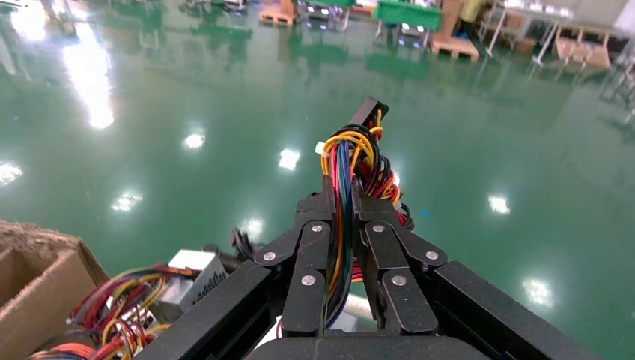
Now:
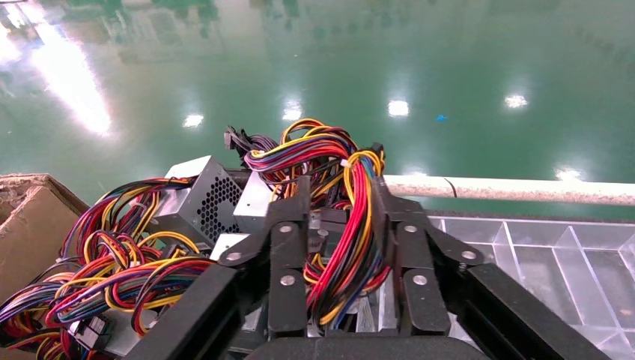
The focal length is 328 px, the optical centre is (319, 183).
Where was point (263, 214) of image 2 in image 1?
hidden
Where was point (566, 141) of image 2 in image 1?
[532, 259]
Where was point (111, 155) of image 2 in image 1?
[108, 165]
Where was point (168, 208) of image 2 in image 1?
[170, 295]
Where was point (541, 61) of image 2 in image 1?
[523, 177]
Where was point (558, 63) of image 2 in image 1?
[538, 183]
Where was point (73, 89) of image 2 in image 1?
[91, 91]
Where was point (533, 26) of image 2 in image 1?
[523, 143]
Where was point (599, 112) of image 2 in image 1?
[565, 239]
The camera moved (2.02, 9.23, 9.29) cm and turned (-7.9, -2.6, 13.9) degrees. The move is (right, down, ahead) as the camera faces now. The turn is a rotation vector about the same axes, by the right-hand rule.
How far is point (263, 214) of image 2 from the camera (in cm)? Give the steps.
In image 1: hidden, so can't triangulate
Depth ≈ 31.8 cm
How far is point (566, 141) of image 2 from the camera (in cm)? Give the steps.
In image 1: (532, 259)
Lens distortion: small
Without the rotation = (532, 259) rotated by (7.9, 2.6, -13.9) degrees = (558, 159)
Parallax in y = 159 - 141 = 18 px
Pixels from centre = 159 - 183 = -24 px
Depth = (focal length · move down - pixels from centre · move ahead) / parallax = (328 · 9.23 - (-24) · 9.29) / 18 = (3027.44 - (-222.96)) / 18 = 3250.4 / 18 = 180.6 cm
